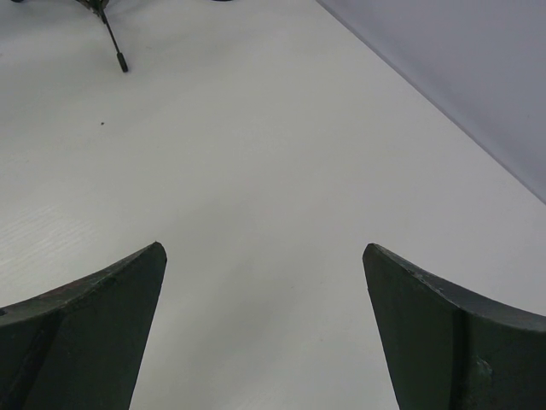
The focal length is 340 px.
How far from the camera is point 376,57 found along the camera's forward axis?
0.56m

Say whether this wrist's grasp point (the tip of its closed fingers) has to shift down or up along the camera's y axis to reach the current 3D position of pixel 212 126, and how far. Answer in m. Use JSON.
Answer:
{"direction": "up", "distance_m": 0.125}

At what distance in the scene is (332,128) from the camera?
475mm

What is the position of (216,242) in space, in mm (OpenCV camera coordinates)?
(-62, 38, 369)

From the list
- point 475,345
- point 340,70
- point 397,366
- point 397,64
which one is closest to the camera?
point 475,345

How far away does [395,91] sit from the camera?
53.5 centimetres

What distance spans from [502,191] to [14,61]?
687 mm

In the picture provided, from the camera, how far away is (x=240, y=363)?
0.32 m

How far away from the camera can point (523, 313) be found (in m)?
0.08

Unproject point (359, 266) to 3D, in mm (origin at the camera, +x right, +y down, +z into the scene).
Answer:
(101, 69, 391)

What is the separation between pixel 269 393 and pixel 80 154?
329 mm

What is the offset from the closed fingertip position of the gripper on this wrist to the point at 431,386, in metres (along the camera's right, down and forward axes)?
(0.047, 0.029, -0.059)

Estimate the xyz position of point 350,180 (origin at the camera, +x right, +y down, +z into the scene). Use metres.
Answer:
(0.102, -0.036, 0.442)

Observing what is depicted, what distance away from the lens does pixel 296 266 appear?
375 mm

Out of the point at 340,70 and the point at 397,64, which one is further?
the point at 397,64

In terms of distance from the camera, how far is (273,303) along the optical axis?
35.3cm

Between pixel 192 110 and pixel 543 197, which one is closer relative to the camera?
pixel 192 110

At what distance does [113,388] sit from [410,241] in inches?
15.36

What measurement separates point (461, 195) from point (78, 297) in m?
0.50

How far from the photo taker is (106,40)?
0.46 meters

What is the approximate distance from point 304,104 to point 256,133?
9.3 cm

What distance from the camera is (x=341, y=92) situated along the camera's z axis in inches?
20.07

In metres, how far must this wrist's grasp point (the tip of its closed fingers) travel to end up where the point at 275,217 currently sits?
0.25

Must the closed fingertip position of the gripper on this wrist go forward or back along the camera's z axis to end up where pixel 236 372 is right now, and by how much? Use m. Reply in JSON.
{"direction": "forward", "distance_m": 0.168}

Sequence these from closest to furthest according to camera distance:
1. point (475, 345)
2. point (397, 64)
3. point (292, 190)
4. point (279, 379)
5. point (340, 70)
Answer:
point (475, 345) → point (279, 379) → point (292, 190) → point (340, 70) → point (397, 64)

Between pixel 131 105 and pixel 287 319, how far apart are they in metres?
0.32
